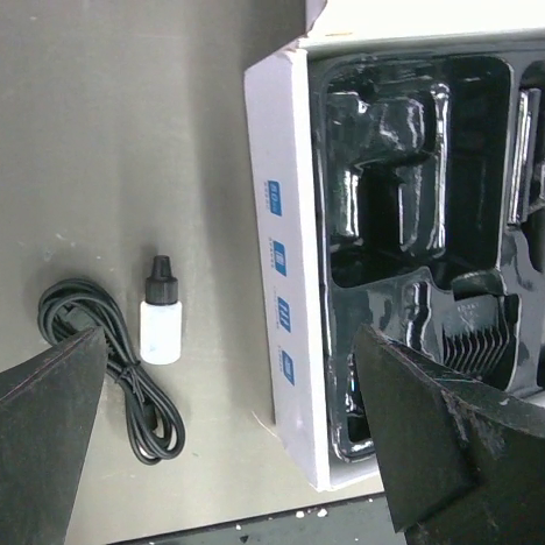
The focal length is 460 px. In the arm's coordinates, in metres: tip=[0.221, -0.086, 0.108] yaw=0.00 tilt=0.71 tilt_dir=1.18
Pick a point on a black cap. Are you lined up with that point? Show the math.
Black cap: at (162, 285)
Spot straight below the gripper: (178, 283)
Offset right in the picture ≈ -0.008 m
Offset up in the picture ≈ 0.000 m
Picture right, in the arm's axes = (cos(yaw), sin(yaw)) = (cos(0.00), sin(0.00)) = (1.000, 0.000)
Picture up, in the arm's axes = (-sin(yaw), cos(yaw)) = (0.000, 1.000)
Move = offset right * picture right + offset up * picture up = -0.008 * (1.000, 0.000) + 0.000 * (0.000, 1.000) = (-0.008, 0.000) m
Goal = tip + move = (0.221, -0.086) + (-0.008, 0.000) = (0.213, -0.086) m
Distance to move = sqrt((-0.008)^2 + 0.000^2) = 0.008 m
Lined up (within 0.02 m)? 0.008 < 0.02, so yes
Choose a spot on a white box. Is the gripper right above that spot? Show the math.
White box: at (342, 26)
Spot straight below the gripper: (178, 283)
Offset right in the picture ≈ 0.052 m
Offset up in the picture ≈ 0.106 m
Picture right, in the arm's axes = (cos(yaw), sin(yaw)) = (cos(0.00), sin(0.00)) = (1.000, 0.000)
Picture up, in the arm's axes = (-sin(yaw), cos(yaw)) = (0.000, 1.000)
Move = offset right * picture right + offset up * picture up = 0.052 * (1.000, 0.000) + 0.106 * (0.000, 1.000) = (0.052, 0.106) m
Goal = tip + move = (0.221, -0.086) + (0.052, 0.106) = (0.273, 0.020) m
Distance to move = sqrt(0.052^2 + 0.106^2) = 0.118 m
Lined up (within 0.02 m)? 0.118 >= 0.02, so no
